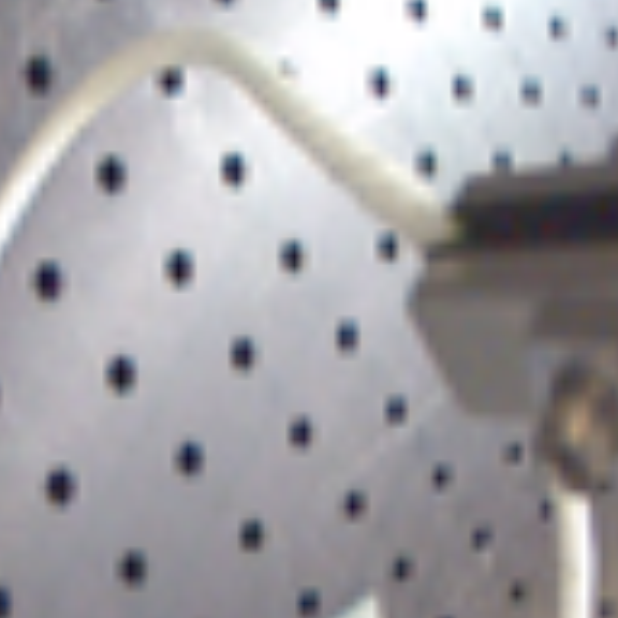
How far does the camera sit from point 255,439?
I'd estimate 10.1 in.
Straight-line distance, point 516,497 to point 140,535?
~5.4 in
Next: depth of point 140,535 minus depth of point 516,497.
Estimated -3.4 in.
